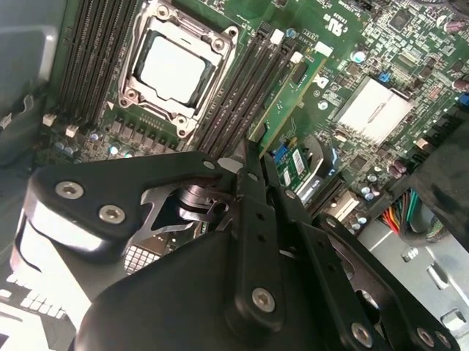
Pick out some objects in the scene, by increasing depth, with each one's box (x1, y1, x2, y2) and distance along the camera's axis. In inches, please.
- black memory slot: [88, 0, 139, 124]; 8.6 in
- small green circuit board: [37, 0, 469, 188]; 8.6 in
- small green circuit board: [278, 146, 310, 189]; 8.7 in
- black memory slot: [59, 0, 90, 106]; 8.7 in
- black memory slot: [64, 0, 98, 115]; 8.9 in
- black memory slot: [70, 0, 109, 113]; 8.9 in
- black memory slot: [219, 39, 295, 156]; 9.0 in
- black memory slot: [209, 48, 279, 158]; 9.0 in
- green motherboard: [37, 0, 469, 203]; 9.0 in
- silver heatsink: [337, 77, 413, 145]; 9.1 in
- black memory slot: [205, 40, 273, 155]; 9.6 in
- black memory slot: [78, 1, 122, 124]; 9.6 in
- black memory slot: [83, 0, 130, 124]; 9.7 in
- multicolored wire bundle: [382, 189, 447, 246]; 9.9 in
- black memory slot: [201, 42, 267, 153]; 9.9 in
- black memory slot: [196, 23, 272, 150]; 10.1 in

